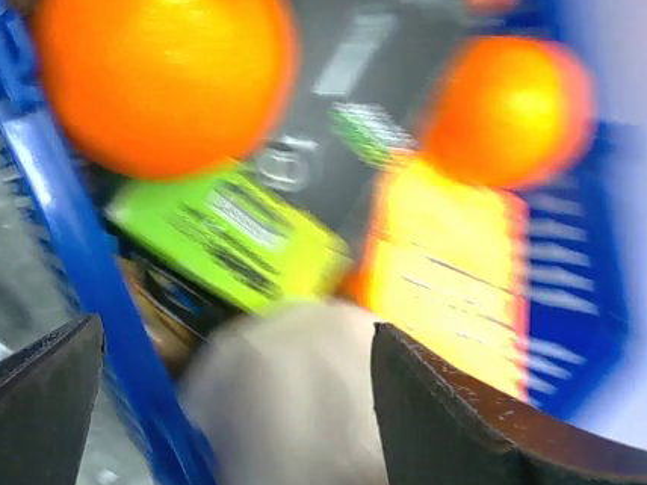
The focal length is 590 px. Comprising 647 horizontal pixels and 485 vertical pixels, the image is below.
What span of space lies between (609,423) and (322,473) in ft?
1.151

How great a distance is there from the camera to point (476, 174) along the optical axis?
31.9 centimetres

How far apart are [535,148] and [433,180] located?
52mm

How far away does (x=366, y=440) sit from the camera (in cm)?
18.2

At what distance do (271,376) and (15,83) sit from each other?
0.412 ft

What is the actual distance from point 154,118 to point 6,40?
41 mm

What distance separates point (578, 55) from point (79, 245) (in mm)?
285

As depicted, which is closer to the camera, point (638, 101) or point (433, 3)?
point (433, 3)

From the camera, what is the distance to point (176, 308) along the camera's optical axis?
245 mm

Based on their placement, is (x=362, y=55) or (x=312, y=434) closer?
(x=312, y=434)

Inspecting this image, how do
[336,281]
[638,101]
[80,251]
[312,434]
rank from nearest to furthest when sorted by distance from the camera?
[80,251]
[312,434]
[336,281]
[638,101]

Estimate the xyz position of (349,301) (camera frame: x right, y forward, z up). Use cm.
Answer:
(1.2, 27.5, -2.7)

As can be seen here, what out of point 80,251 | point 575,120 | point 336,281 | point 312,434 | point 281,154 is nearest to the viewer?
point 80,251

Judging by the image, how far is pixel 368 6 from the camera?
0.262 metres

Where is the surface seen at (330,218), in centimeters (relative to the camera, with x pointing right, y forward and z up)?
(0.2, 26.6, 1.1)

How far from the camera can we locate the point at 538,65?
0.980 feet

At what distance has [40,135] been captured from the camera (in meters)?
0.153

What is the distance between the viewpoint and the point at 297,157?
0.254 metres

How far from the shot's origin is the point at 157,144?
0.163 m

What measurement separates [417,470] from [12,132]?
129 millimetres

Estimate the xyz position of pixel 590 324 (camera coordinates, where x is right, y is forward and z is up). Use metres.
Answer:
(0.164, 0.384, -0.051)

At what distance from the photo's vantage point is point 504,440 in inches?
3.10

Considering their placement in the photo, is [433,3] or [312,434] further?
[433,3]
